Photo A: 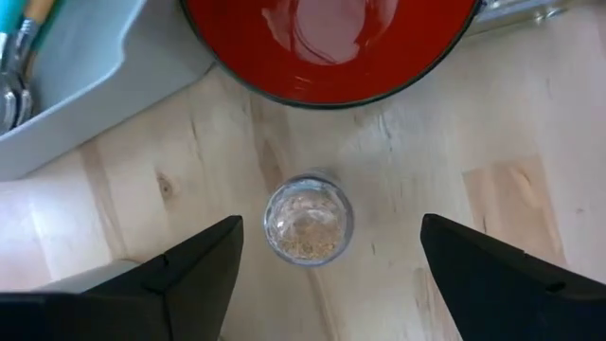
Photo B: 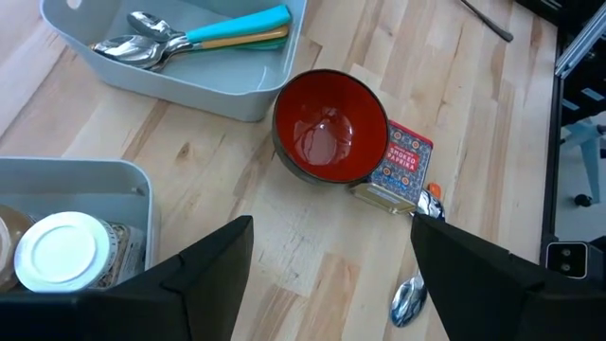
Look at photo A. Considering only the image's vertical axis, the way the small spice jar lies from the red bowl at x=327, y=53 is down.
